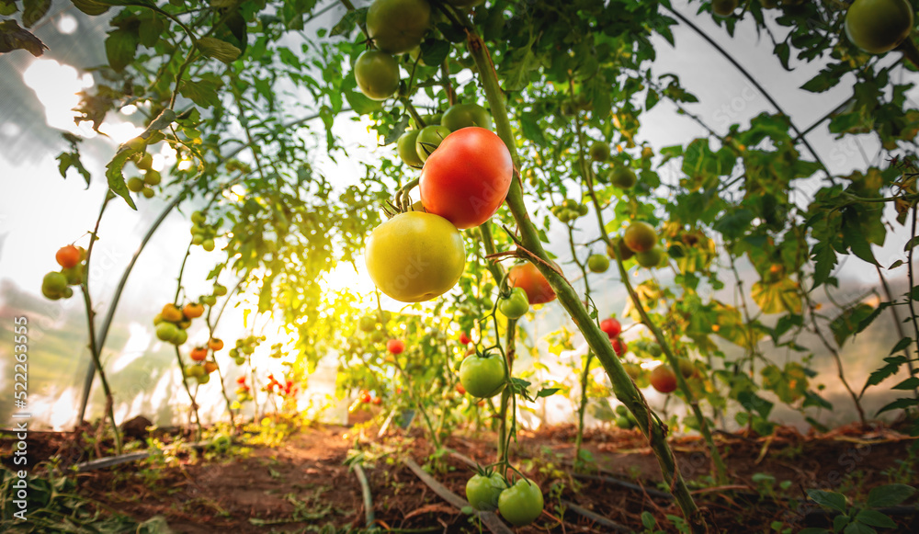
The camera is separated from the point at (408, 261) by 300 millimeters.
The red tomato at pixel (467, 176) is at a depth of 312 millimeters.
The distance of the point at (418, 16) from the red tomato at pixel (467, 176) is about 194 millimeters.
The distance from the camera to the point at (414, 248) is 303 millimeters.
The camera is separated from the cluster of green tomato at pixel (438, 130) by 399 millimeters.
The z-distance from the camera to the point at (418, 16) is 405 millimeters.
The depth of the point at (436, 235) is 308 millimeters.
